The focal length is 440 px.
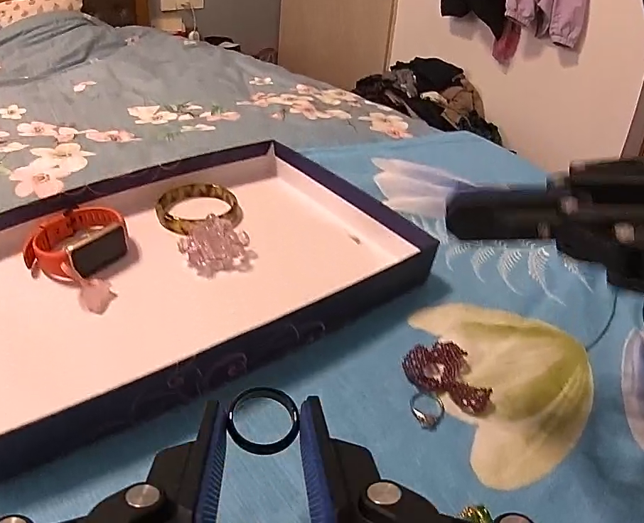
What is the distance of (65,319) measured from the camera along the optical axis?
216mm

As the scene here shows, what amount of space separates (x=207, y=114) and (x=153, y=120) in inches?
4.19

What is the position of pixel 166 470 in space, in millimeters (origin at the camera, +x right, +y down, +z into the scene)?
(-34, 46, 85)

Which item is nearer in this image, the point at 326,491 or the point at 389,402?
the point at 326,491

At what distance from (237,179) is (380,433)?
24.9 cm

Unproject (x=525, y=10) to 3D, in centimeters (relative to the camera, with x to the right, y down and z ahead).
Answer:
(74.1, -88.5, 123.4)

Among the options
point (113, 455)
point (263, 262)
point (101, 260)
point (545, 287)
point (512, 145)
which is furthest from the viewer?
point (512, 145)

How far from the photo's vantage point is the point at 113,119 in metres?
0.761

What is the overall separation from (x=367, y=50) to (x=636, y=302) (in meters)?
2.050

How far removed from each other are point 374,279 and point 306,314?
4.8 centimetres

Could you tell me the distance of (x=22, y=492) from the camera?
0.435 ft

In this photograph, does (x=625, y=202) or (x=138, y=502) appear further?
(x=625, y=202)

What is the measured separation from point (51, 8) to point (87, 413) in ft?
6.615

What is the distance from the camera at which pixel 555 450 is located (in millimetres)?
192

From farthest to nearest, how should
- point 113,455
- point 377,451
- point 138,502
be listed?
point 377,451
point 113,455
point 138,502

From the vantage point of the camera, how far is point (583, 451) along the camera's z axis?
19.2 cm

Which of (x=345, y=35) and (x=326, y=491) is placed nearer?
(x=326, y=491)

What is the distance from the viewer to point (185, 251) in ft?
0.868

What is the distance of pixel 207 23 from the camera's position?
2.188 meters

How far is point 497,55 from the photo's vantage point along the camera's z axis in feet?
4.924

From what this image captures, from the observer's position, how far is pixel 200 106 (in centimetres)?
84.9

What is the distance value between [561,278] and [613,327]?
2.36 inches

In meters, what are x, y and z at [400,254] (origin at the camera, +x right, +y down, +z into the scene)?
(0.055, -0.006, 0.302)
